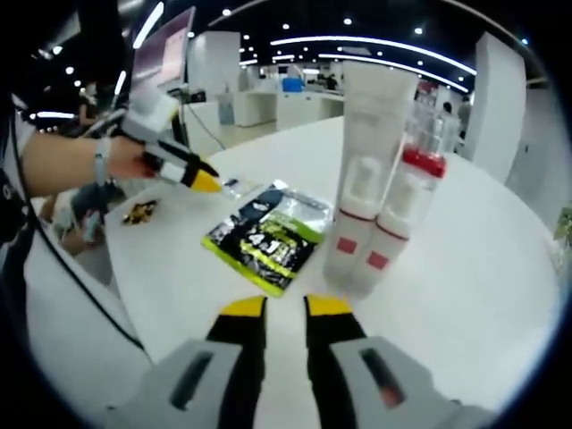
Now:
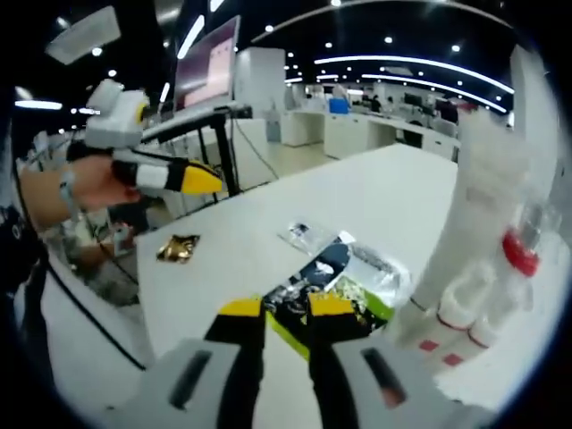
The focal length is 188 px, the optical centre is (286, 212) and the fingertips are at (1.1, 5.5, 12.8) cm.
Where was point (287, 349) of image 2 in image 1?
[228, 270]
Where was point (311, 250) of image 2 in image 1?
[249, 196]
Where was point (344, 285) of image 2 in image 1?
[276, 217]
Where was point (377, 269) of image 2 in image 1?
[307, 205]
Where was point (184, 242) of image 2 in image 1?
[144, 208]
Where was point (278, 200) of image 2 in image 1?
[223, 164]
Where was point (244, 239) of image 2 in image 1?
[193, 196]
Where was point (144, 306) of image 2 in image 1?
[113, 266]
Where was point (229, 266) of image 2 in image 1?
[181, 218]
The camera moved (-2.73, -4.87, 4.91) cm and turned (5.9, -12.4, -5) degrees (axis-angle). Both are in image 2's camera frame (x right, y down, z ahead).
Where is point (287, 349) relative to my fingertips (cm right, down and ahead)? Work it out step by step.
Same point in image 1: (228, 270)
Lens distortion: too large to triangulate
Estimated depth ~ 14.0 cm
Right of the camera ~ 0.1 cm
Down from the camera ~ 12.7 cm
Offset = (right, down, depth) - fingertips = (0.1, 12.7, 14.0) - (1.1, 5.5, 12.8) = (-1.0, 7.2, 1.2) cm
If I closed now, would that point be between the fingertips? no
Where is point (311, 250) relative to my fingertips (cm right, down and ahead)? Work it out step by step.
Same point in image 1: (249, 196)
Lens distortion: small
Corrected for the turn = (249, 196) rotated by (-5.9, 12.4, 5) degrees = (291, 214)
Disparity in y = 214 - 250 = -36 px
Pixels from centre = 214 - 212 = 2 px
Depth = (focal length * move down - pixels from centre * move ahead) / disparity = (188 * (-4.87) - 2 * 4.91) / (-36) = (-915.56 - 9.82) / (-36) = -925.38 / (-36) = 25.7 cm
Right of the camera = (x - centre x) * depth / focal length = (311 - 286) * 25.7 / 188 = 3.4 cm
Down from the camera = (y - centre y) * depth / focal length = (250 - 212) * 25.7 / 188 = 5.2 cm
Offset = (right, down, depth) - fingertips = (3.4, 5.2, 25.7) - (1.1, 5.5, 12.8) = (2.3, -0.3, 12.9) cm
If I closed now, would that point be between the fingertips? no
